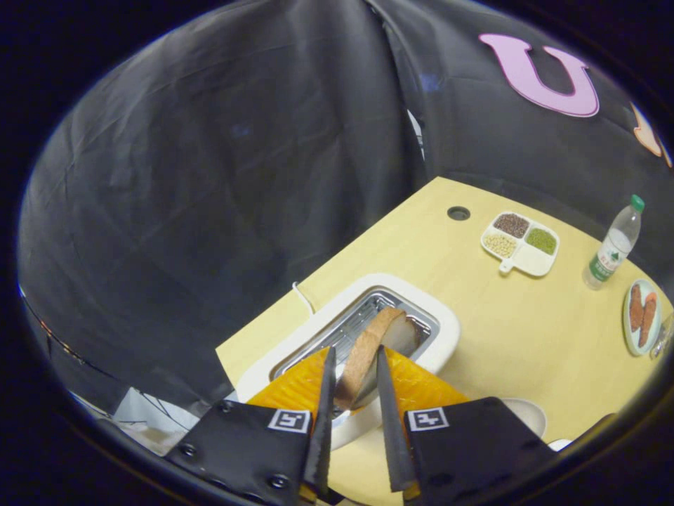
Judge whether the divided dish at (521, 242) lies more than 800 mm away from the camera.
nope
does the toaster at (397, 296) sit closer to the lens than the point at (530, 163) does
yep
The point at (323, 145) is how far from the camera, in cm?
roughly 58.0 cm
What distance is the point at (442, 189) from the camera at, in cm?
roughly 55.3 cm
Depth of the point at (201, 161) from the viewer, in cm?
roughly 43.9 cm
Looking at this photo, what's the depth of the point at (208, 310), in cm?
roughly 62.6 cm
